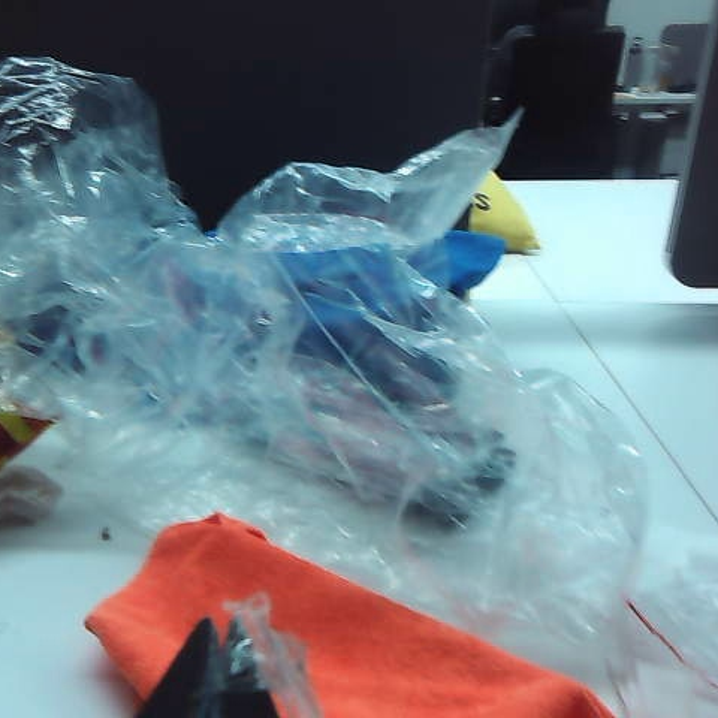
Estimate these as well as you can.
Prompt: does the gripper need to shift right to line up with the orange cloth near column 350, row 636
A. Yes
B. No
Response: A.

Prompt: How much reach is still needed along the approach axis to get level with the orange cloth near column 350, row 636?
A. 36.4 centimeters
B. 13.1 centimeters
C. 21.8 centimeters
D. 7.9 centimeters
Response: B.

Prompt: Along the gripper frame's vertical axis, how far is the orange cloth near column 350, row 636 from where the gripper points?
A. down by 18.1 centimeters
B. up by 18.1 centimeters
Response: A.

